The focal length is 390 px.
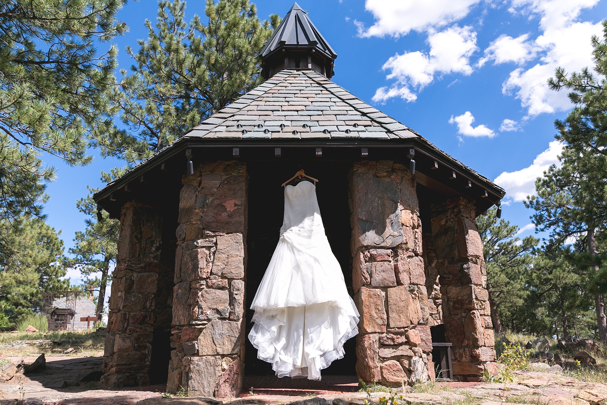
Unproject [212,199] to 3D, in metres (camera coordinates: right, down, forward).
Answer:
(-1.15, -0.04, 4.92)

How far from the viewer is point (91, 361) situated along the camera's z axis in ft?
27.4

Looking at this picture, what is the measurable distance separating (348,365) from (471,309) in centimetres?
241

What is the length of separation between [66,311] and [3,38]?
22917 millimetres

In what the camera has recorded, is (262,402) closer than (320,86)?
Yes

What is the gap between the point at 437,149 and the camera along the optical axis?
5.44 metres

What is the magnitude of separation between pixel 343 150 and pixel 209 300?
249 cm

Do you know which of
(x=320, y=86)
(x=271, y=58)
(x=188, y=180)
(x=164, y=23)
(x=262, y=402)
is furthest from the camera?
(x=164, y=23)

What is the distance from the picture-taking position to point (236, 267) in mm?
4648

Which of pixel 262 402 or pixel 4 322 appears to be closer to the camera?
pixel 262 402

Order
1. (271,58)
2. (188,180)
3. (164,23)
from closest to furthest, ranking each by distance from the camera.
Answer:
(188,180)
(271,58)
(164,23)

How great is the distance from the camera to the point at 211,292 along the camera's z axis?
4.55 metres

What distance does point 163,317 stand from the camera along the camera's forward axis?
6910 mm

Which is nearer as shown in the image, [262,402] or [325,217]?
[262,402]

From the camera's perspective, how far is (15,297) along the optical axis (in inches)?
821

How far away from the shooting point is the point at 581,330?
90.4 feet

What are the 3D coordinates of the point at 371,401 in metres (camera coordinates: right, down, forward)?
(0.61, 1.80, 3.51)

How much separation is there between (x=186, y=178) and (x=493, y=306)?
51.7 feet

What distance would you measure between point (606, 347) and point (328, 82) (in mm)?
12344

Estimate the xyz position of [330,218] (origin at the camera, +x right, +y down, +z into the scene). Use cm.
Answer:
(54, 33, 779)

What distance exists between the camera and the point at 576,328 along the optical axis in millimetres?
24750

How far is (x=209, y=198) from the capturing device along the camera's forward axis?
493cm

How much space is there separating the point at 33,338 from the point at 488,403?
14240 millimetres
